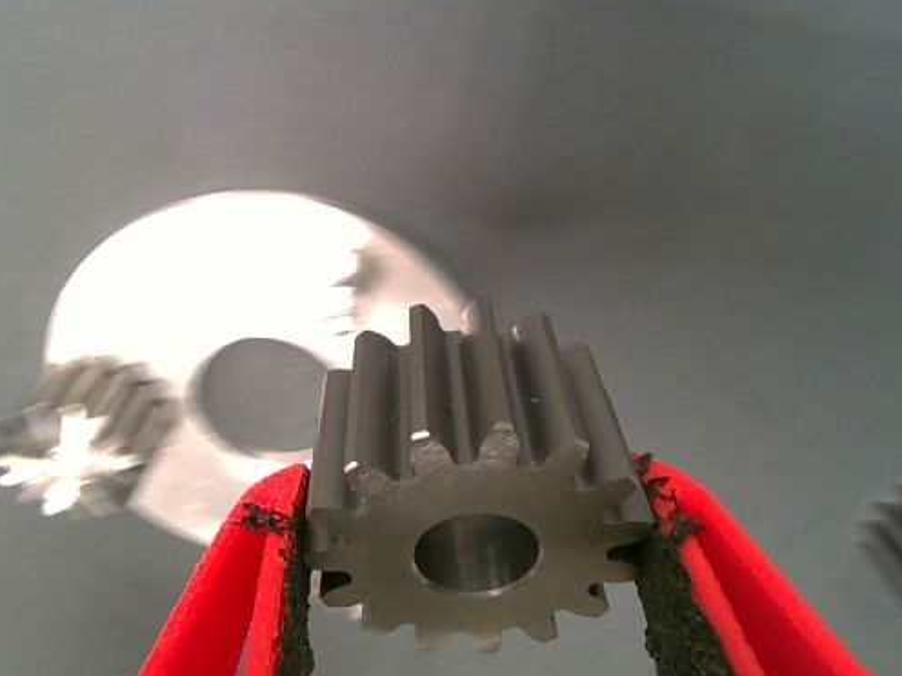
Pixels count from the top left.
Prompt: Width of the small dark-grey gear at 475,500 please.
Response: 4 centimetres

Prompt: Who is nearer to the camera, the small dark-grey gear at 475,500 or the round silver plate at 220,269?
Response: the small dark-grey gear

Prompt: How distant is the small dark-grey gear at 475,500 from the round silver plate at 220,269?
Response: 14 centimetres

